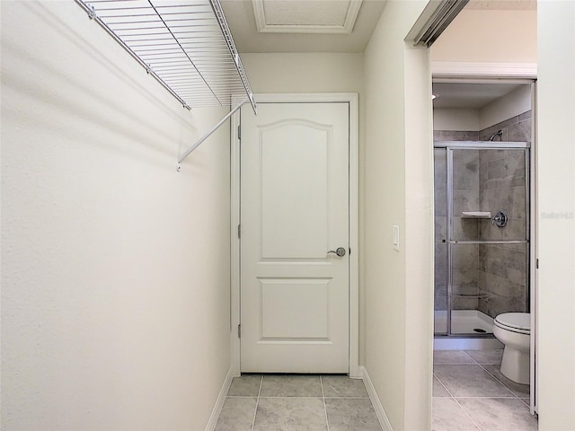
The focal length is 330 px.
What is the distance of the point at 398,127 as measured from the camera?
170 centimetres

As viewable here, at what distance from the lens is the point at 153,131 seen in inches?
45.0

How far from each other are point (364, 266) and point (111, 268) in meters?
1.93

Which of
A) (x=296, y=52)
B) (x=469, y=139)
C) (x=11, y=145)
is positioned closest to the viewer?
(x=11, y=145)

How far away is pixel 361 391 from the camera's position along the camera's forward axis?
7.55 ft

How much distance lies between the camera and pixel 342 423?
1.96 metres

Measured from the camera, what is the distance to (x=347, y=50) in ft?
8.06

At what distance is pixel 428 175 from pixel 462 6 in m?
0.69

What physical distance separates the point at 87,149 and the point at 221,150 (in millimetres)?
1456

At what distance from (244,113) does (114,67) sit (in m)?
1.67

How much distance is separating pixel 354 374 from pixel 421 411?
951 millimetres

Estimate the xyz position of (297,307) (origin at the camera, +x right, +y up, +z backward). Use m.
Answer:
(0.08, -0.71, -2.54)

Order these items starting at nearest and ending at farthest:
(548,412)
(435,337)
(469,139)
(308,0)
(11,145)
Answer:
(11,145) < (548,412) < (308,0) < (435,337) < (469,139)

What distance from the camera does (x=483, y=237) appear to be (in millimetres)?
3572

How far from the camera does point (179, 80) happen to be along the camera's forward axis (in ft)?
4.17

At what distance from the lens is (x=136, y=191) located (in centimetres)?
102

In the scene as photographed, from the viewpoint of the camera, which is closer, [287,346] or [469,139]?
[287,346]

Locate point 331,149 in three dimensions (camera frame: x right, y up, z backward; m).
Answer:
(0.33, 0.50, -2.51)

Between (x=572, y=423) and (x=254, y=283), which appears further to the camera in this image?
(x=254, y=283)

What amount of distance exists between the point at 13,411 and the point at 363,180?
2260mm

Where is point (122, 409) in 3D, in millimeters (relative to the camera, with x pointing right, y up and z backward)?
(-467, -549, -937)

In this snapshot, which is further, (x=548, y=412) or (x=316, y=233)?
(x=316, y=233)

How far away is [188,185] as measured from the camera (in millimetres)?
1514
